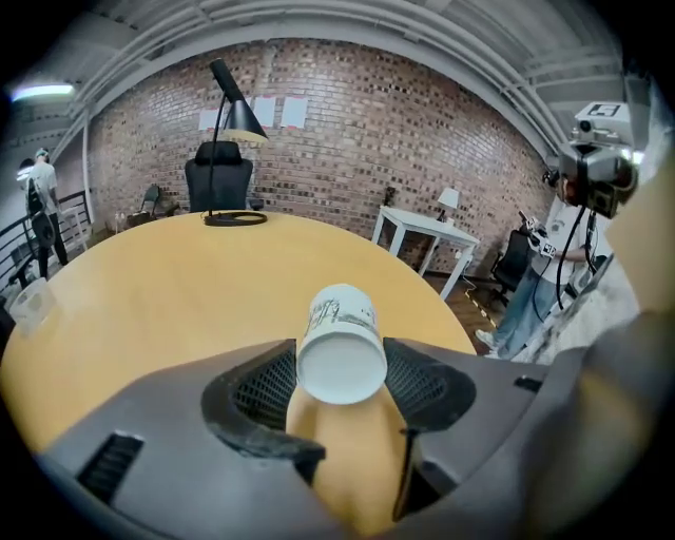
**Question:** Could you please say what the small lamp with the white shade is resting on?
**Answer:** The small lamp with the white shade is on the white table by the brick wall.

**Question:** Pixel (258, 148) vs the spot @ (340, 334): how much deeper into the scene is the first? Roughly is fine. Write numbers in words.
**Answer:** One hundred twelve centimetres

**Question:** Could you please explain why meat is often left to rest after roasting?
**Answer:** Resting lets the juices settle back through the meat, so less is lost when it is carved.

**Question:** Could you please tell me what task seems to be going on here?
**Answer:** The gripper seems to be grasping or releasing a paper cup at a round table.

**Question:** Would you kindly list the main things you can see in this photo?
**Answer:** I can see a paper cup, gripper jaws, a round yellow table, a black desk lamp, office chairs, a white side table with a small lamp, a brick wall with papers on it, and some people.

